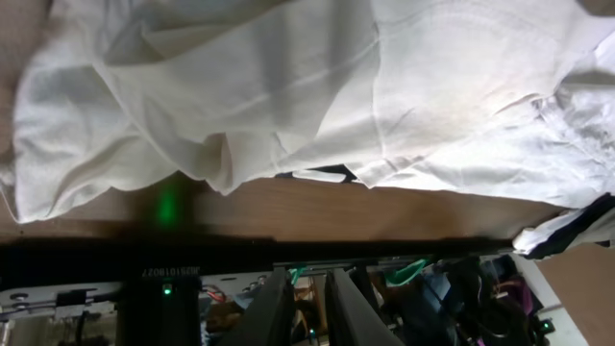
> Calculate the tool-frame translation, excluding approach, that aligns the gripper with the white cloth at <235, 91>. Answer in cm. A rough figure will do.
2 centimetres to the left, 5 centimetres up.
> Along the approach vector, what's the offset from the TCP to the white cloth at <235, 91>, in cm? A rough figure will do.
2 centimetres.
